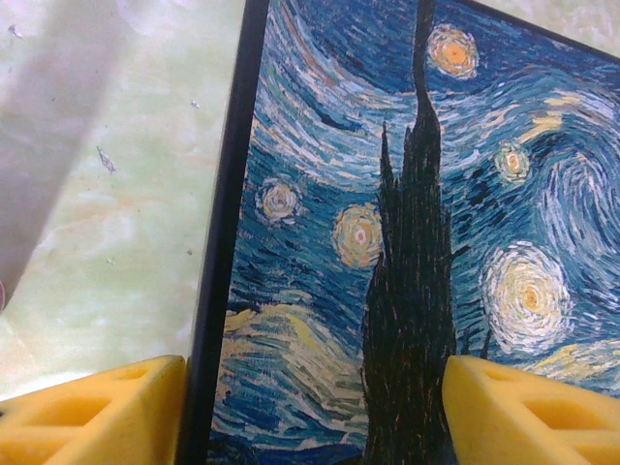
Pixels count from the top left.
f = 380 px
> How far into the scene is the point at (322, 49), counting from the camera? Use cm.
The point at (322, 49) sits about 9.9cm away.
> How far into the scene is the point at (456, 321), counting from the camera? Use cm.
The point at (456, 321) sits about 9.8cm away.
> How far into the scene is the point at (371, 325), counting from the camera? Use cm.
The point at (371, 325) sits about 9.1cm away.
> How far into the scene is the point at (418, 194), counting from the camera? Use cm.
The point at (418, 194) sits about 10.1cm away.
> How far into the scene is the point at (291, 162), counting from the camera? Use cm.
The point at (291, 162) sits about 9.1cm away.
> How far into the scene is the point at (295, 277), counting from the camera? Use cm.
The point at (295, 277) sits about 8.7cm away.
